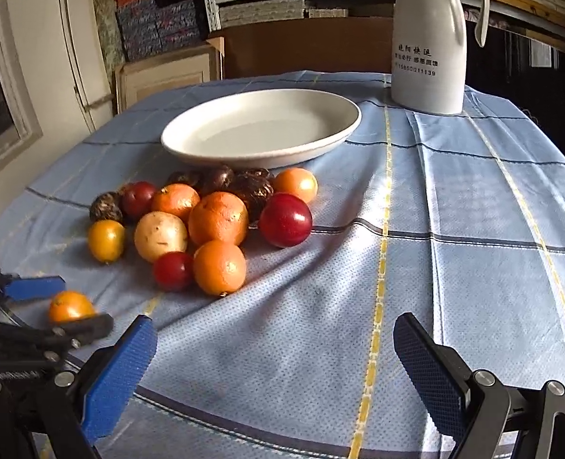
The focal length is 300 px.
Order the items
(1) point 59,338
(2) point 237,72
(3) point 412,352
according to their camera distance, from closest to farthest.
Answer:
(3) point 412,352 < (1) point 59,338 < (2) point 237,72

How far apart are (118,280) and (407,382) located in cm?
22.2

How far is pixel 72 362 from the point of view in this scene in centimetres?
15.3

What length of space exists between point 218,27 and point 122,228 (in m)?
1.348

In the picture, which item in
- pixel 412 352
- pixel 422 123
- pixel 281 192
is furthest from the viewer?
pixel 422 123

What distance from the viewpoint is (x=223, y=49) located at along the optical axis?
1.152 metres

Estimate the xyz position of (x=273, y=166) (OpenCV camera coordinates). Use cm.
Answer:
(-0.9, -6.2, 28.7)

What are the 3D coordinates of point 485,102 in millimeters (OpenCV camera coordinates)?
(426, -268, 468)

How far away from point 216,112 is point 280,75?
330 millimetres

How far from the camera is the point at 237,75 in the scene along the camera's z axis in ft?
4.083

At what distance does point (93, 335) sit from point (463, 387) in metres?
0.194

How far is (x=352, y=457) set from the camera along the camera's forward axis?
0.107m

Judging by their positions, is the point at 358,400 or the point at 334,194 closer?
the point at 358,400

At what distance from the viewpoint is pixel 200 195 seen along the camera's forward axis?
260 mm

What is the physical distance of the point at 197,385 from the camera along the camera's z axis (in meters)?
0.145

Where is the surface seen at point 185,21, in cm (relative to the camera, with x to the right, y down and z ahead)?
(-49.0, -106.9, 117.8)

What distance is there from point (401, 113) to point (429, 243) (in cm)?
31.1

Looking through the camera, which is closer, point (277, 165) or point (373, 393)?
point (373, 393)

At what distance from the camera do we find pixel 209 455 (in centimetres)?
11.2

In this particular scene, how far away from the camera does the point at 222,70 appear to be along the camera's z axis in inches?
47.61

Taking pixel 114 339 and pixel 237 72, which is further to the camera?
pixel 237 72

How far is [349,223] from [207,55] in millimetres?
1285

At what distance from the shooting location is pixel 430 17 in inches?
13.16
